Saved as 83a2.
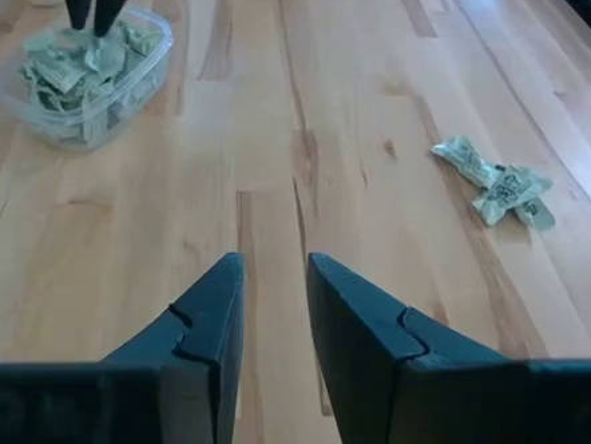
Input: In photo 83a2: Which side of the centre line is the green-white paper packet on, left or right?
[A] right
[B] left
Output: A
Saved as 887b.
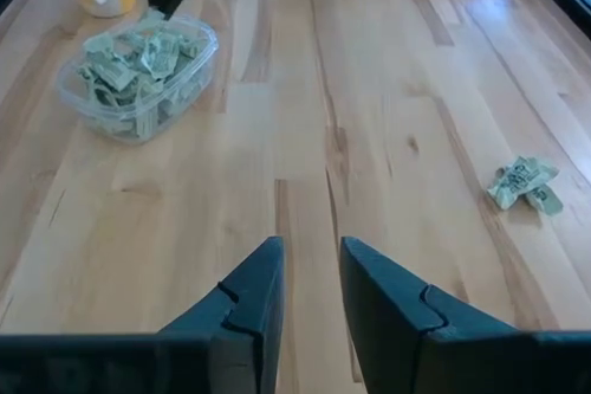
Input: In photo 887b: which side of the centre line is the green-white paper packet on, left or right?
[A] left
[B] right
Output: B
